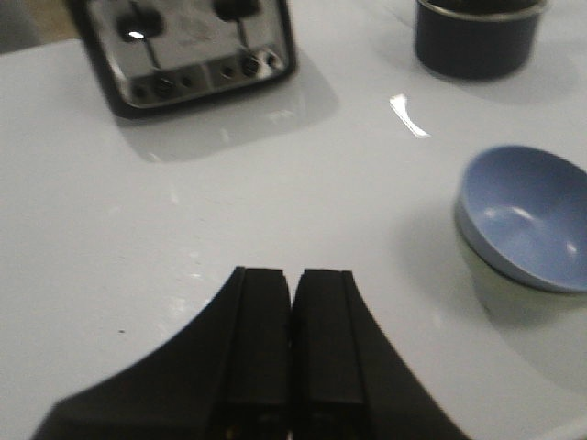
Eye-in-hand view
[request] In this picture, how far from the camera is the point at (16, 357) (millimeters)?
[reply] 383 mm
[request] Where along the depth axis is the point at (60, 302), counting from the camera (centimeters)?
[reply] 42.0 cm
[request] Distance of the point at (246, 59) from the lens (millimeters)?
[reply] 585 mm
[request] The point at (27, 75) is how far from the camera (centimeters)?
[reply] 72.2 cm
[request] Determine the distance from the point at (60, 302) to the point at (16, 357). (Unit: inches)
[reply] 2.2 in
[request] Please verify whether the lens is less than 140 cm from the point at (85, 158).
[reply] yes
